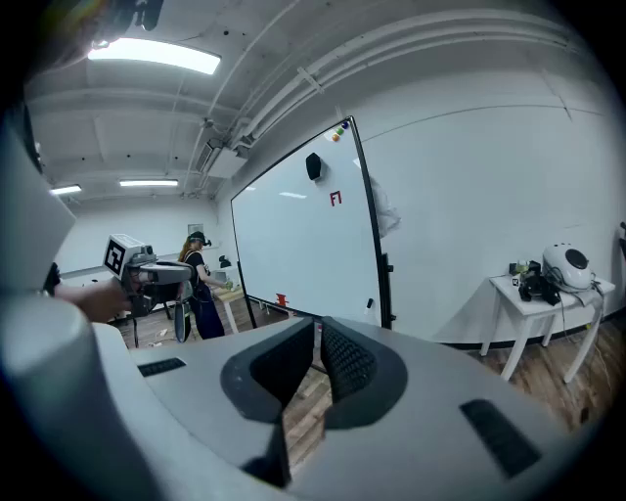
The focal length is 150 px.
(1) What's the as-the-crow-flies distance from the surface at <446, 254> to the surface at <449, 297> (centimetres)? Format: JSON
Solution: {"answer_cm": 39.9}
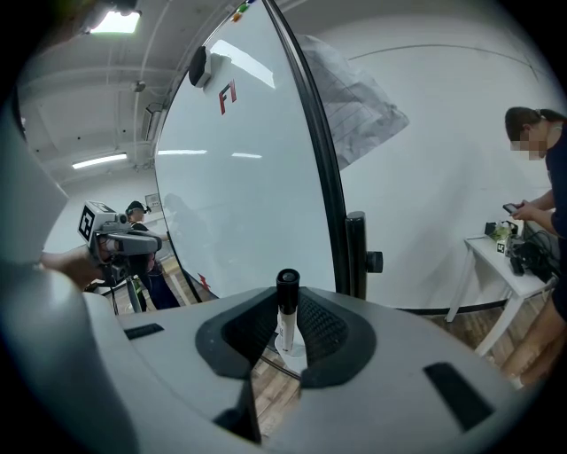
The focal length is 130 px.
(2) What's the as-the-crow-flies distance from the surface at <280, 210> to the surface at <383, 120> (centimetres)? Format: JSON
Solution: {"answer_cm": 17.7}
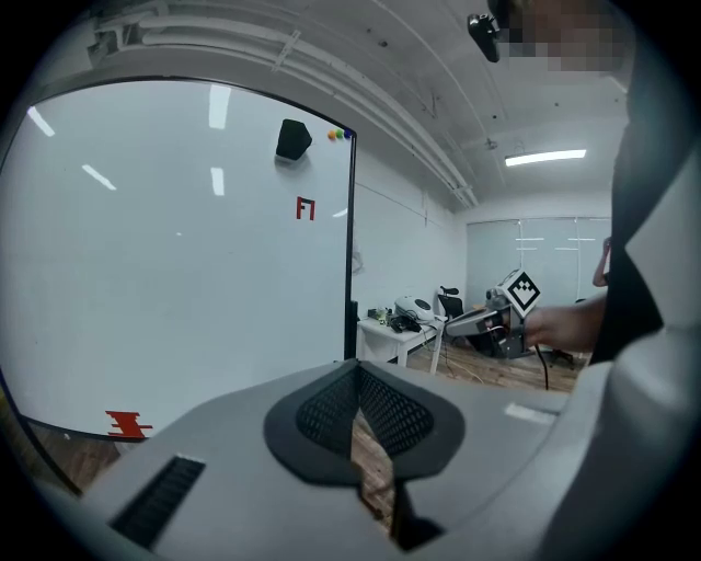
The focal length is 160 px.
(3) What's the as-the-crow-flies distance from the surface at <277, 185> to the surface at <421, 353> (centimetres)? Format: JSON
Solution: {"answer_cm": 270.9}
